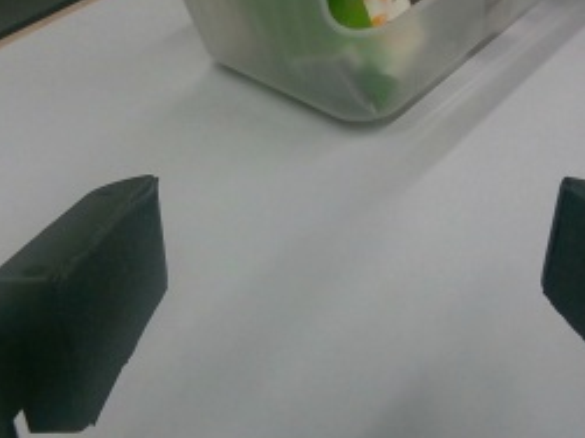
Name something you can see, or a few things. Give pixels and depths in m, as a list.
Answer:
- bin (353, 71): 0.201 m

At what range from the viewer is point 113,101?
0.287m

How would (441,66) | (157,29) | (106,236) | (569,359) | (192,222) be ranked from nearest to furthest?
(106,236), (569,359), (192,222), (441,66), (157,29)

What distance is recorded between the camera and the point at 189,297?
0.183 m

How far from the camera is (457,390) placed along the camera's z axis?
14.1 centimetres

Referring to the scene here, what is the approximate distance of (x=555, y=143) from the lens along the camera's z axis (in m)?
0.200

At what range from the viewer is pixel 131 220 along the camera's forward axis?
9.1cm

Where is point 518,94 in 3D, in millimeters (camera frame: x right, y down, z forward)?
(104, -57, 226)

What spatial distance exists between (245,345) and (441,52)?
15.4cm

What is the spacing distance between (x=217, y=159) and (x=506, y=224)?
0.420 ft

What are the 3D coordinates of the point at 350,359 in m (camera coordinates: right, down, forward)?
(0.018, 0.043, 0.154)

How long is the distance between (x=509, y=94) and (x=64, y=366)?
0.217 m

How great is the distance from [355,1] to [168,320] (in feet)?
0.457

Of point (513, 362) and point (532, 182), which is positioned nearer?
point (513, 362)

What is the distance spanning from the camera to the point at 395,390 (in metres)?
0.145

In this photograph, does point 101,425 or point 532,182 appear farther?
point 532,182

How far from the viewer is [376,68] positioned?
20.1cm

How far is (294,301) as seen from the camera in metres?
0.173
